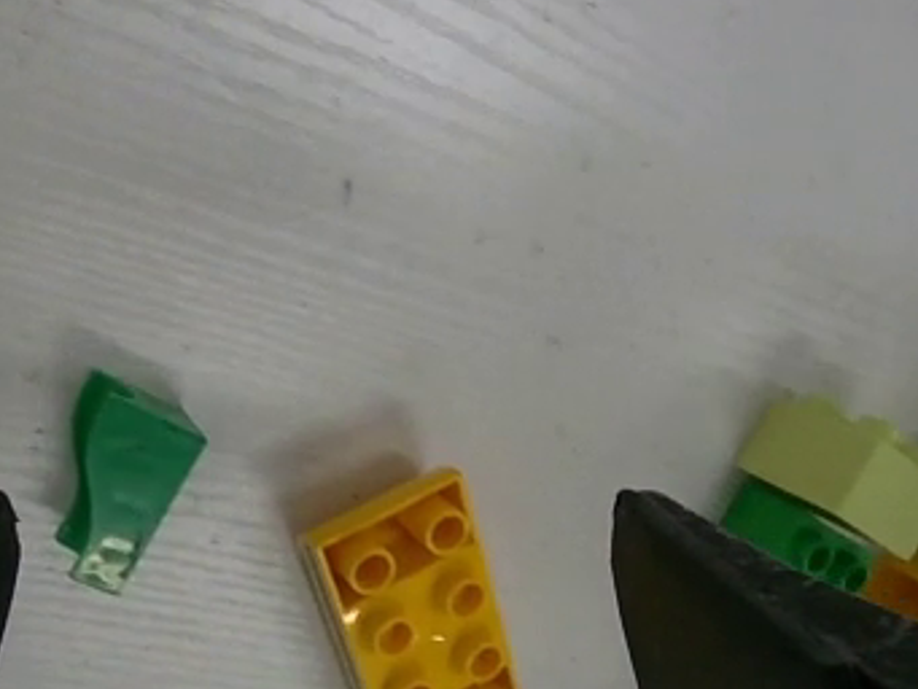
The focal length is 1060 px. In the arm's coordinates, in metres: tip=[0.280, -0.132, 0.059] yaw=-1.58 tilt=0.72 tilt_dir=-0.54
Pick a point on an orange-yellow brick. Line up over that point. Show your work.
Orange-yellow brick: pixel (397, 563)
Spot straight below the gripper: (204, 421)
Offset right in the picture ≈ 0.032 m
Offset up in the picture ≈ -0.029 m
Picture right, in the arm's axes = (cos(yaw), sin(yaw)) = (cos(-1.58), sin(-1.58)) = (-0.009, -1.000)
Picture up, in the arm's axes = (-sin(yaw), cos(yaw)) = (1.000, -0.009)
Move = offset right * picture right + offset up * picture up = 0.032 * (-0.009, -1.000) + (-0.029) * (1.000, -0.009) = (-0.029, -0.032) m
New position = tip + move = (0.280, -0.132) + (-0.029, -0.032) = (0.251, -0.164) m
Length of the move = sqrt((-0.029)^2 + (-0.032)^2) = 0.043 m
Lined up before moving (within 0.02 m)? 0.043 >= 0.02, so no
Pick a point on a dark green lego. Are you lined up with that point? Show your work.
Dark green lego: pixel (138, 442)
Spot straight below the gripper: (204, 421)
Offset right in the picture ≈ -0.015 m
Offset up in the picture ≈ 0.003 m
Picture right, in the arm's axes = (cos(yaw), sin(yaw)) = (cos(-1.58), sin(-1.58)) = (-0.009, -1.000)
Picture up, in the arm's axes = (-sin(yaw), cos(yaw)) = (1.000, -0.009)
Move = offset right * picture right + offset up * picture up = -0.015 * (-0.009, -1.000) + 0.003 * (1.000, -0.009) = (0.003, 0.015) m
New position = tip + move = (0.280, -0.132) + (0.003, 0.015) = (0.283, -0.117) m
Length of the move = sqrt(0.003^2 + 0.015^2) = 0.015 m
Lined up (within 0.02 m)? 0.015 < 0.02, so yes
